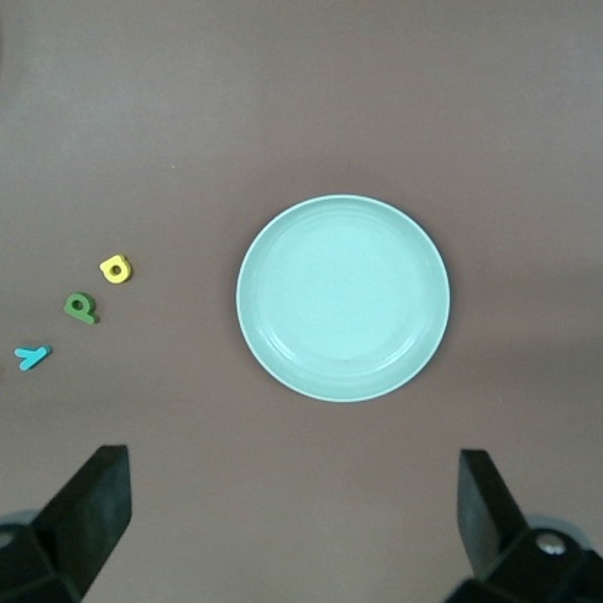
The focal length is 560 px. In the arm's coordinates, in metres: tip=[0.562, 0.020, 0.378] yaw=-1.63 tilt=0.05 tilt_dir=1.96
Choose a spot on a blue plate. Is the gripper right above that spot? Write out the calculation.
Blue plate: pixel (343, 281)
Going straight down, the gripper lands at: (340, 265)
Gap right in the picture ≈ 0.003 m
Gap up in the picture ≈ -0.016 m
Picture right, in the arm's axes = (cos(yaw), sin(yaw)) = (cos(-1.63), sin(-1.63)) = (-0.059, -0.998)
Picture up, in the arm's axes = (-sin(yaw), cos(yaw)) = (0.998, -0.059)
Move = gap right × picture right + gap up × picture up = 0.003 × (-0.059, -0.998) + (-0.016) × (0.998, -0.059) = (-0.016, -0.002) m
Goal = tip + move = (0.562, 0.020) + (-0.016, -0.002) = (0.546, 0.018) m
Length of the move = √((-0.016)² + (-0.002)²) = 0.016 m
Lined up (within 0.02 m)? 0.016 < 0.02, so yes
